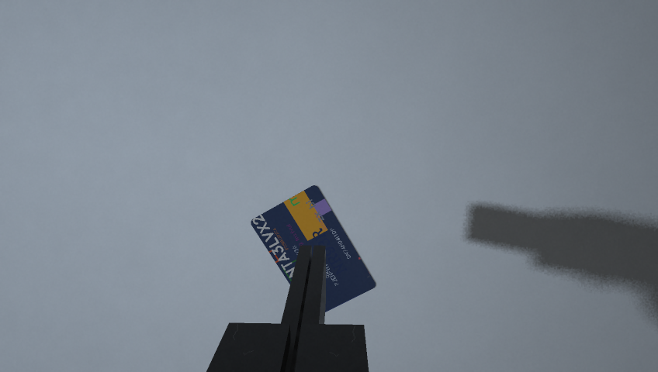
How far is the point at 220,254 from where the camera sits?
262mm

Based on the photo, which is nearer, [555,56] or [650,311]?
[555,56]

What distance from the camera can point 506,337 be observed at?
0.872ft

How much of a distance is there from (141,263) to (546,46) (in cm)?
30.6

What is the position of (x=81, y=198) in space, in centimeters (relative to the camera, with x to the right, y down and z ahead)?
(-17.4, 0.8, 25.7)

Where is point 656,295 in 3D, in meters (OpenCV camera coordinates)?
(0.227, 0.076, 0.254)

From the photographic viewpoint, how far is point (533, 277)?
0.26 metres

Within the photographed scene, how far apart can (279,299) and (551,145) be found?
0.694 ft

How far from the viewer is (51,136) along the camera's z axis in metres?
0.25

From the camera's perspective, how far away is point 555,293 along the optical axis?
257mm

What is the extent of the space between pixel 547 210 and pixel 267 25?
0.22m

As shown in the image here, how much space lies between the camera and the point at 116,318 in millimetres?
277

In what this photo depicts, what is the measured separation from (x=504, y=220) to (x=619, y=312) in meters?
0.11

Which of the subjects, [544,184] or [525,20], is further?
[544,184]

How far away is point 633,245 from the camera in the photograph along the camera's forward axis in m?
0.25

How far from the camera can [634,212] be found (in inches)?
9.52

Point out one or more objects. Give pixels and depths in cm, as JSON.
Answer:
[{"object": "card", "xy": [313, 229], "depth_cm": 25.3}]

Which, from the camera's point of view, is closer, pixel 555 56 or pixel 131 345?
pixel 555 56
